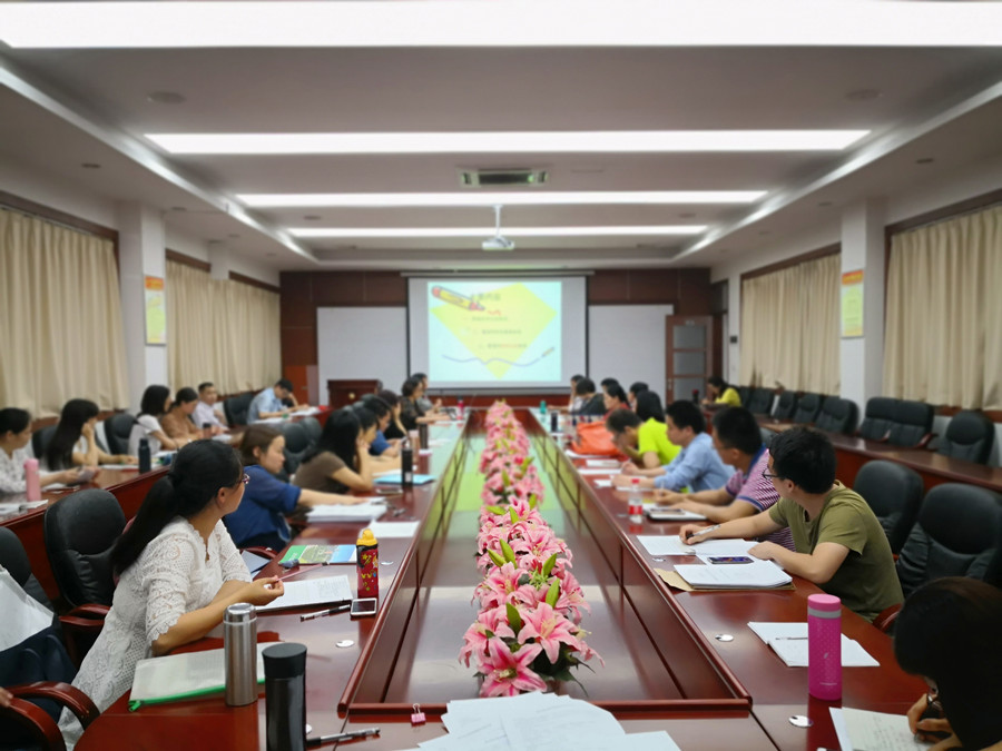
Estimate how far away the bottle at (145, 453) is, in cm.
510.1
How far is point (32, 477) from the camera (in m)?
3.885
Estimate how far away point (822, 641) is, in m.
1.598
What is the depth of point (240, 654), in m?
1.627
